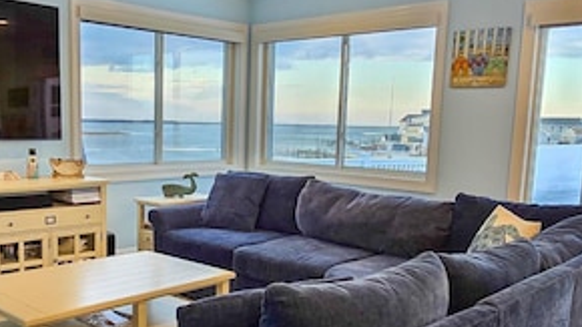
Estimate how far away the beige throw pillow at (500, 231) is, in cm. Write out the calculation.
Endpoints: (469, 245), (542, 228)
Actual span ≈ 38.3 cm
Span in the image = √((542 - 469)² + (245 - 228)²) = 75 px
Focal length ≈ 600 px
Distance from the camera = focal length · actual span / span in the image = 600 · 38.3 / 75 = 306.4 cm
